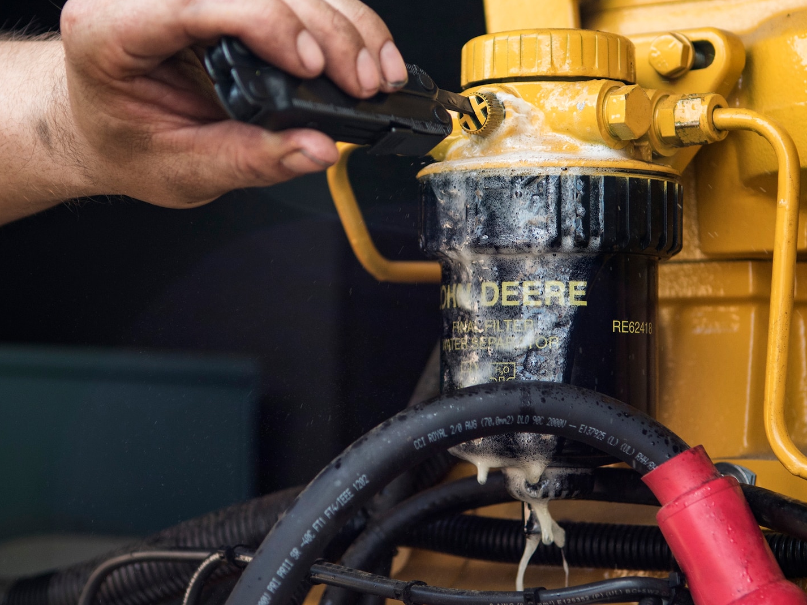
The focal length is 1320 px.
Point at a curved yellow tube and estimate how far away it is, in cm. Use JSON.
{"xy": [777, 284], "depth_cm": 49.4}
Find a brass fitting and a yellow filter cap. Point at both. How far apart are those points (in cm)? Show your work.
Brass fitting: at (686, 120), depth ≈ 51.1 cm
Yellow filter cap: at (545, 56), depth ≈ 50.8 cm
Difference in the image plane ≈ 6.0 cm
Depth difference = 51.1 - 50.8 = 0.3 cm
Total distance = √(difference in the image plane² + depth difference²) = √(6.0² + 0.3²) = 6.0 cm
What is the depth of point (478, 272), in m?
0.497
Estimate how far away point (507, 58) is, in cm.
51.1
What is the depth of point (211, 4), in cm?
40.8
